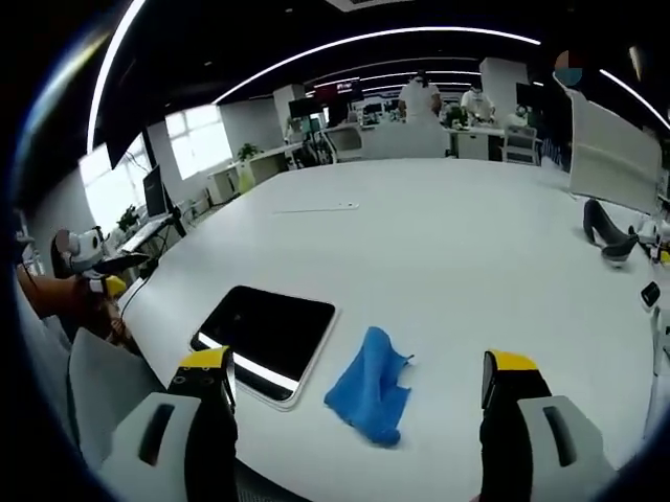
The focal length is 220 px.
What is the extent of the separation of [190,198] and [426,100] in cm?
456.4

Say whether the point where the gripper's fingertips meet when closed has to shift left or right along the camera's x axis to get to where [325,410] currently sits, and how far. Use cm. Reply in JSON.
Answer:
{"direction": "left", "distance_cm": 3.6}

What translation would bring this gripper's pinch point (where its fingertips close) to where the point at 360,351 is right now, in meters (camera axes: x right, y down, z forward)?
(0.003, 0.056, 0.106)

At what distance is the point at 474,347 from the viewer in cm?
21.3

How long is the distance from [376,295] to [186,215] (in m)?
4.777

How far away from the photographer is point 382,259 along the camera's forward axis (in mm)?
387

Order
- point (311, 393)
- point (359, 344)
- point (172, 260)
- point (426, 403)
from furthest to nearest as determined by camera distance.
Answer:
point (172, 260), point (359, 344), point (311, 393), point (426, 403)

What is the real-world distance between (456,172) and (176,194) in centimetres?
480.8

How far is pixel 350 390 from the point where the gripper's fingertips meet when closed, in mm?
105

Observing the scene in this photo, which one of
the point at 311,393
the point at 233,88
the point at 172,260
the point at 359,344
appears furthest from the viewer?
the point at 233,88

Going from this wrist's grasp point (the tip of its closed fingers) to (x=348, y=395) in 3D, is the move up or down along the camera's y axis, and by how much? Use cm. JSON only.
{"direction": "down", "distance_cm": 8.6}

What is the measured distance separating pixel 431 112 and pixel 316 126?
244.8cm

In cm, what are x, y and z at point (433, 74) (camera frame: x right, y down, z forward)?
(217.9, -459.6, 389.0)

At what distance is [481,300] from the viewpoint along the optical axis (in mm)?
266

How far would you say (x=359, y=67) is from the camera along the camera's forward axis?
388.9 cm

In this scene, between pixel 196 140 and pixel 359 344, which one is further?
pixel 196 140

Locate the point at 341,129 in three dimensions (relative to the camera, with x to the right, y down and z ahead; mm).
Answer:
(-64, -1208, 1873)

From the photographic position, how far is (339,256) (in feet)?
1.373

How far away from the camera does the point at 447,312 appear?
267 mm

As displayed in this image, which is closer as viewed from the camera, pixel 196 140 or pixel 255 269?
pixel 255 269

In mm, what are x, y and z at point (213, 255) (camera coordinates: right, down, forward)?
(-384, 3, 540)

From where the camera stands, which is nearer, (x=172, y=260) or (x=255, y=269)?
(x=255, y=269)

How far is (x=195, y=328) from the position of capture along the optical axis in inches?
12.44

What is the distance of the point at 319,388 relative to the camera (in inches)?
8.40

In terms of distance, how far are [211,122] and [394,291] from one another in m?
5.598

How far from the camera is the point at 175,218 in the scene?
2.698ft

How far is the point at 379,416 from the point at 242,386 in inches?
6.92
